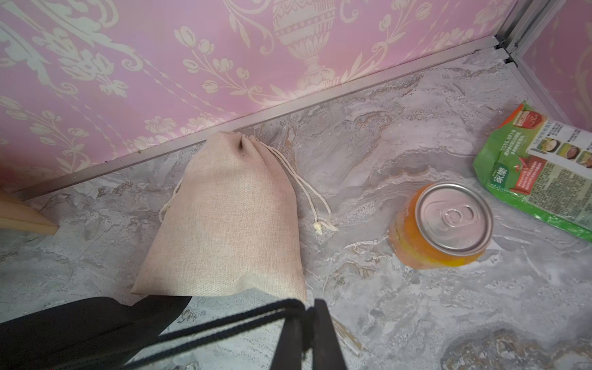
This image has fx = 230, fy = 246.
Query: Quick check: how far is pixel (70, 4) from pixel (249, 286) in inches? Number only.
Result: 12.9
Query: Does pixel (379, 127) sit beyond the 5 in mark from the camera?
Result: Yes.
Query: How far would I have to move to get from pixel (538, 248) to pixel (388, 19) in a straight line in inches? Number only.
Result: 12.7
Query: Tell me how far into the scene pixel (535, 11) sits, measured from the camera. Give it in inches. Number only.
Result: 12.1
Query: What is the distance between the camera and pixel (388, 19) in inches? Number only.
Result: 12.2
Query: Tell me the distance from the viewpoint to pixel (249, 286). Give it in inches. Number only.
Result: 10.0
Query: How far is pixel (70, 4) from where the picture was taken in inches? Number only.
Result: 9.3
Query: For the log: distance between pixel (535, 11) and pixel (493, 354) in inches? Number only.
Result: 16.7
